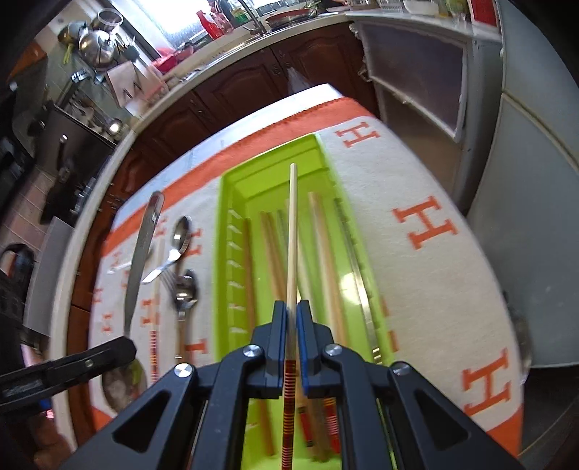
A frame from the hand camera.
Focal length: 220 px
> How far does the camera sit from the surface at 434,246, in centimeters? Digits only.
15.5
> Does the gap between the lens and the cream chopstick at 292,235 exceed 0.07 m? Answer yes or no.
Yes
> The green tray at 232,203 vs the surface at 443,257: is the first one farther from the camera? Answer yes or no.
Yes
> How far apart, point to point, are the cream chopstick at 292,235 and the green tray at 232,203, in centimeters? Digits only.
11.5
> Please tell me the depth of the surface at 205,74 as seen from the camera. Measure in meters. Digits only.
0.632
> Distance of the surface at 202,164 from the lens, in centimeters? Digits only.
36.9
